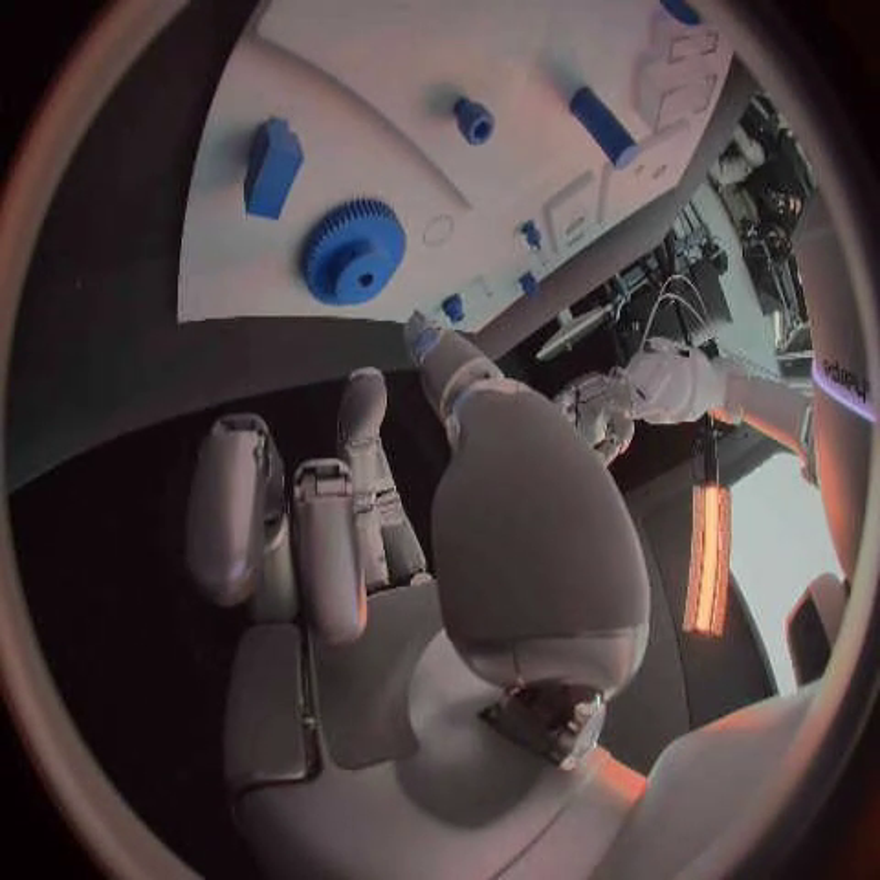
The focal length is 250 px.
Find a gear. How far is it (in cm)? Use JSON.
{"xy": [352, 250], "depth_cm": 10.6}
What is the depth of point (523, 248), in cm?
21.7
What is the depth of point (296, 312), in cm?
14.3
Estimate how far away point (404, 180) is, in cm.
10.0
